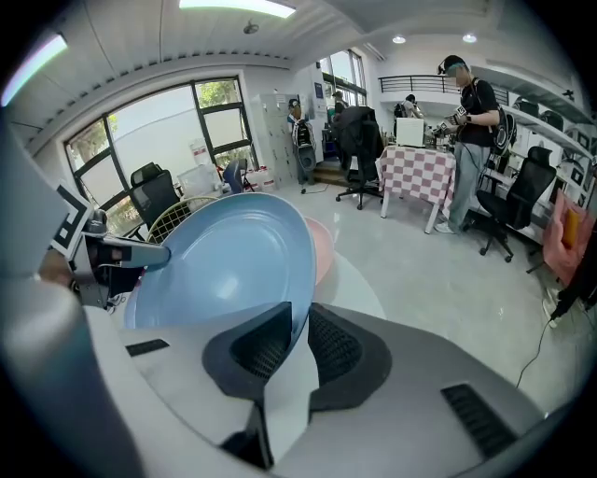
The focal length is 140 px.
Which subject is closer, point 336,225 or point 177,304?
point 177,304

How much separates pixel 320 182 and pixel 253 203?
8.825 feet

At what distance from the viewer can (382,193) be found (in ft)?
5.883

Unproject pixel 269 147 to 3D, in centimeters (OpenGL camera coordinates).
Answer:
(-58.1, 161.5, -232.8)

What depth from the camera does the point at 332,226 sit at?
1.481 meters

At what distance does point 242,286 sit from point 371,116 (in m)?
1.685

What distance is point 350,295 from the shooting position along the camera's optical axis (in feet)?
0.646

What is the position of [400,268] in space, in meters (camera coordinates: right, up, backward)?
(0.750, -0.243, -0.926)

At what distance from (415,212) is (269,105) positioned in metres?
2.809

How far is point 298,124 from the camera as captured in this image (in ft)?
6.157

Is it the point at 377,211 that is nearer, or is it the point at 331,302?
the point at 331,302

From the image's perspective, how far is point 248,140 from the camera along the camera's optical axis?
2596mm

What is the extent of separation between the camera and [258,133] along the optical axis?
7.612ft

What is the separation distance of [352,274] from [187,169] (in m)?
3.136

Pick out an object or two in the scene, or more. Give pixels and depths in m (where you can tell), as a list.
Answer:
- person (466, 121)
- checkered table (420, 173): 0.926 m

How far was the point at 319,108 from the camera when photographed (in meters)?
2.925

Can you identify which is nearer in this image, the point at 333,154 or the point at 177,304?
the point at 177,304

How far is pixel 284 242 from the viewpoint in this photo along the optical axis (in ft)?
0.465
